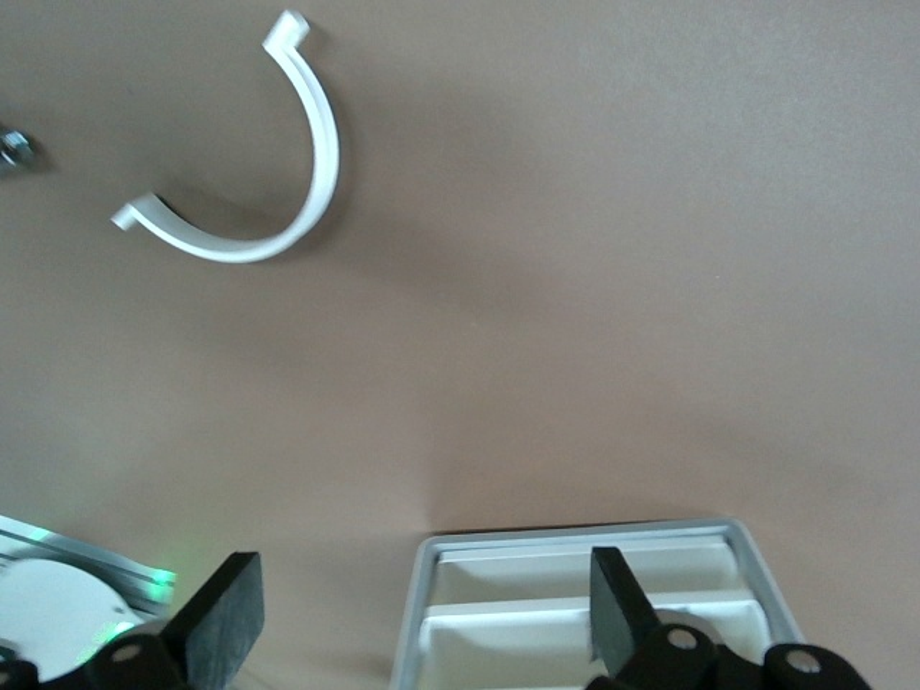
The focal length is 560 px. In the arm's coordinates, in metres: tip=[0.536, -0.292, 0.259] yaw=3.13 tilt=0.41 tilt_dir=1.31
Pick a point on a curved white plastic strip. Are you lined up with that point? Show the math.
Curved white plastic strip: at (289, 32)
Where the gripper would land: (487, 263)
Gap right in the image ≈ -0.117 m
Gap up in the image ≈ 0.148 m
Image right, in the arm's axes = (cos(yaw), sin(yaw)) = (cos(3.13), sin(3.13)) = (-1.000, 0.012)
Image up, in the arm's axes = (-sin(yaw), cos(yaw)) = (-0.012, -1.000)
Move = gap right * image right + gap up * image up = -0.117 * (-1.000, 0.012) + 0.148 * (-0.012, -1.000) = (0.115, -0.149) m
Target = tip + move = (0.536, -0.292) + (0.115, -0.149) = (0.651, -0.441) m
Distance to move = sqrt(0.115^2 + (-0.149)^2) = 0.188 m
Lined up (within 0.02 m)? 0.188 >= 0.02, so no
